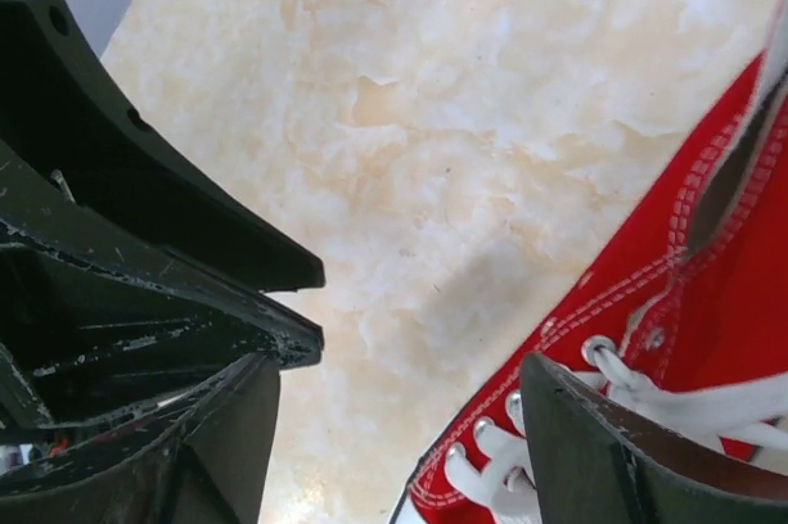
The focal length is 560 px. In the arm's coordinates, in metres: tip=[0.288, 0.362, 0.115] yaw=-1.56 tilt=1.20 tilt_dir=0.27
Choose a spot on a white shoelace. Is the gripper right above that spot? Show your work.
White shoelace: pixel (715, 412)
Going straight down, the gripper lands at: (483, 379)
Error right in the picture: about 0.071 m
Error up in the picture: about -0.013 m
Picture right, in the arm's axes = (cos(yaw), sin(yaw)) = (cos(-1.56), sin(-1.56)) = (0.011, -1.000)
Picture up, in the arm's axes = (-sin(yaw), cos(yaw)) = (1.000, 0.011)
Move = error right * picture right + error up * picture up = 0.071 * (0.011, -1.000) + (-0.013) * (1.000, 0.011) = (-0.012, -0.071) m
Target = tip + move = (0.288, 0.362) + (-0.012, -0.071) = (0.276, 0.291) m
Length of the move = sqrt((-0.012)^2 + (-0.071)^2) = 0.072 m
Lined up (within 0.02 m)? 0.072 >= 0.02, so no
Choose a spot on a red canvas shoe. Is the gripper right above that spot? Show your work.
Red canvas shoe: pixel (688, 328)
Going straight down, the gripper lands at: (483, 379)
Error right in the picture: about 0.066 m
Error up in the picture: about 0.013 m
Picture right, in the arm's axes = (cos(yaw), sin(yaw)) = (cos(-1.56), sin(-1.56)) = (0.011, -1.000)
Picture up, in the arm's axes = (-sin(yaw), cos(yaw)) = (1.000, 0.011)
Move = error right * picture right + error up * picture up = 0.066 * (0.011, -1.000) + 0.013 * (1.000, 0.011) = (0.014, -0.066) m
Target = tip + move = (0.288, 0.362) + (0.014, -0.066) = (0.302, 0.296) m
Length of the move = sqrt(0.014^2 + (-0.066)^2) = 0.067 m
Lined up (within 0.02 m)? 0.067 >= 0.02, so no
